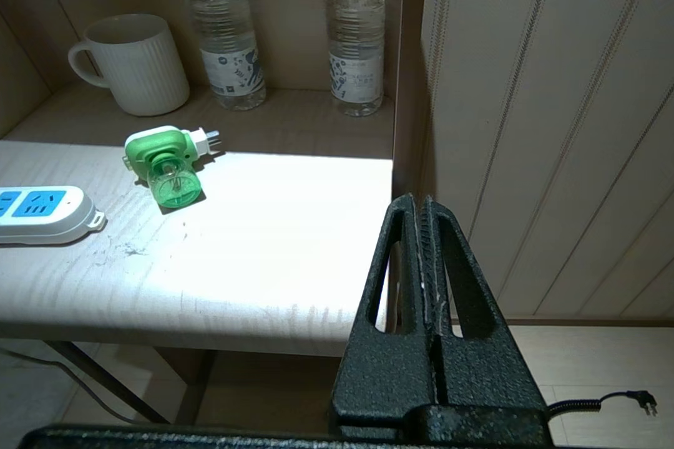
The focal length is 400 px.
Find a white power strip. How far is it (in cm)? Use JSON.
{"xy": [45, 214], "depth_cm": 36.1}
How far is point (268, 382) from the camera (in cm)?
101.7
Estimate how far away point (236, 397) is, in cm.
99.5
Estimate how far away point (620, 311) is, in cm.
100.1
